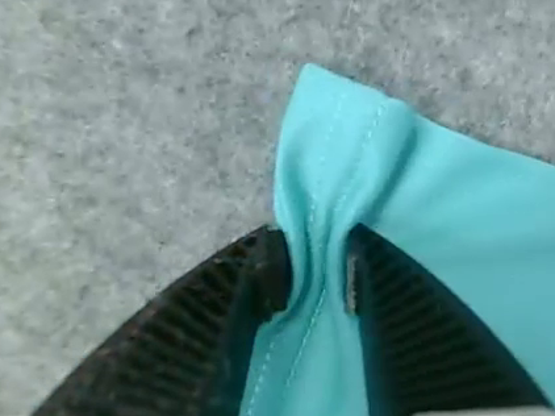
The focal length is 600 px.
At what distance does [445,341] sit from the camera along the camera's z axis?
3.89 inches

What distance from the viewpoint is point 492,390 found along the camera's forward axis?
89mm

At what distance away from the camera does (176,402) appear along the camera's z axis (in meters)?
0.091

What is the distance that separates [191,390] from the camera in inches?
3.67

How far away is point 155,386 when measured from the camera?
0.094m

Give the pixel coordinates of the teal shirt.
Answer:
(497, 248)

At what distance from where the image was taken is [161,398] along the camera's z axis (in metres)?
0.092

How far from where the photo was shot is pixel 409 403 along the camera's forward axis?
0.088 meters
